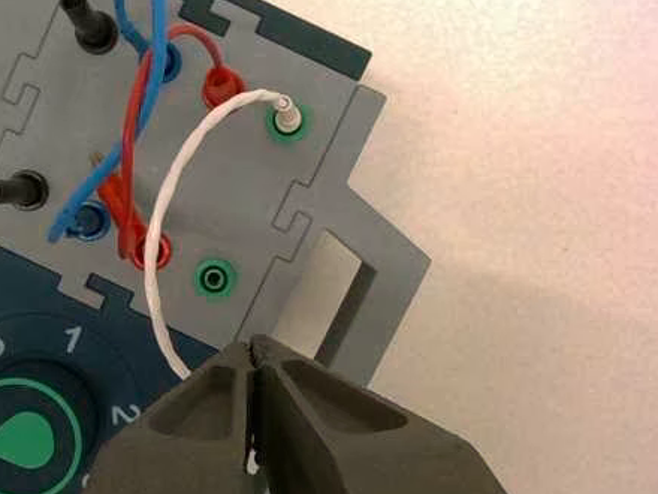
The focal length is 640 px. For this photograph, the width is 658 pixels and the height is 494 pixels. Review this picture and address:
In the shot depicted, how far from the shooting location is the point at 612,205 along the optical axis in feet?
0.752

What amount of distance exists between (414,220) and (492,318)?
0.139ft

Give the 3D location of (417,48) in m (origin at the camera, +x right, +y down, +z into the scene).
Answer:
(0.028, -0.065, 0.217)

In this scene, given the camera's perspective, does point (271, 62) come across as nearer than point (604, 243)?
Yes

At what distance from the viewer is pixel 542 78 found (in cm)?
22.3

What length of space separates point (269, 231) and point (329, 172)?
2.6 cm

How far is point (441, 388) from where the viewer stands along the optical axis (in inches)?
9.01

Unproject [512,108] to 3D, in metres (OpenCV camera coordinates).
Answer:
(0.058, -0.045, 0.222)

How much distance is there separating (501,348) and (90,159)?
152 millimetres

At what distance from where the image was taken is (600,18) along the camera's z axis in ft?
0.731

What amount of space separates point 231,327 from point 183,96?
0.076 metres

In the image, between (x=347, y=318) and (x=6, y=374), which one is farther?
(x=347, y=318)

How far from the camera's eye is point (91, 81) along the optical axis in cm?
19.4

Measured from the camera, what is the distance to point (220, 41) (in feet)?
0.646

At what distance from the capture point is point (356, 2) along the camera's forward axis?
0.213m

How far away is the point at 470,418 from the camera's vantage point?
0.231m

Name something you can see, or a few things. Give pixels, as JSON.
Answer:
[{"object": "white wire", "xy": [154, 228]}]
